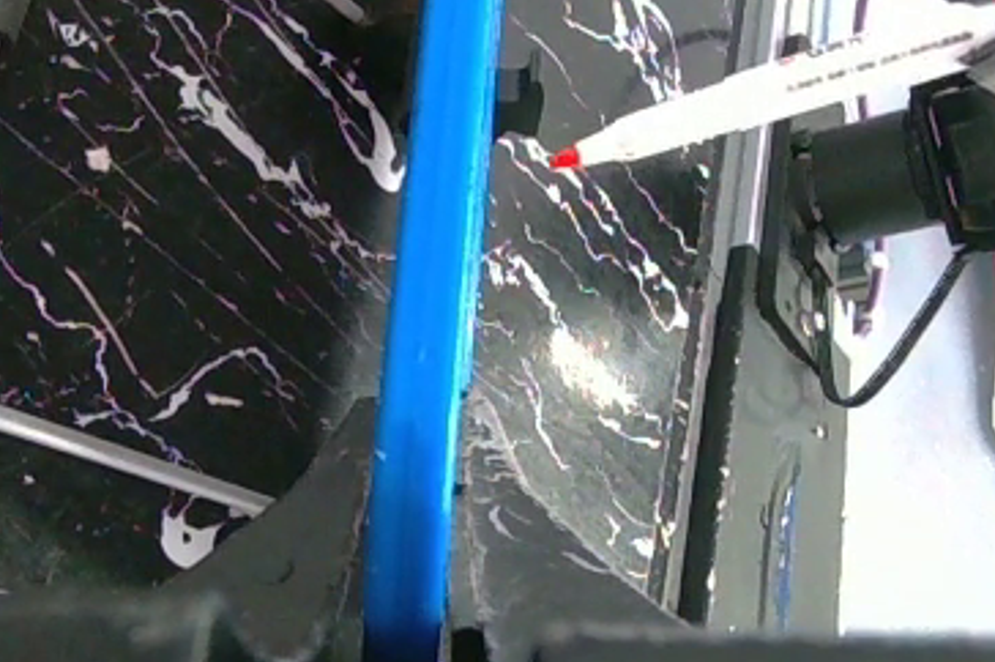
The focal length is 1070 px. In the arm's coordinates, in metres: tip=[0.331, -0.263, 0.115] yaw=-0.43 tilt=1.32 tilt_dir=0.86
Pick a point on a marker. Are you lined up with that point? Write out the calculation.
Marker: at (955, 36)
Spot straight below the gripper: (26, 493)
Gap right in the image ~ 0.066 m
Gap up in the image ~ 0.068 m
Image right, in the arm's axes = (cos(yaw), sin(yaw)) = (cos(-0.43), sin(-0.43)) = (0.909, -0.417)
Image up, in the arm's axes = (-sin(yaw), cos(yaw)) = (0.417, 0.909)
Move = gap right * image right + gap up * image up = 0.066 * (0.909, -0.417) + 0.068 * (0.417, 0.909) = (0.088, 0.034) m
New position = tip + move = (0.331, -0.263) + (0.088, 0.034) = (0.419, -0.229) m
Length of the move = sqrt(0.088**2 + 0.034**2) = 0.094 m
Lined up (within 0.02 m)? 0.094 >= 0.02, so no
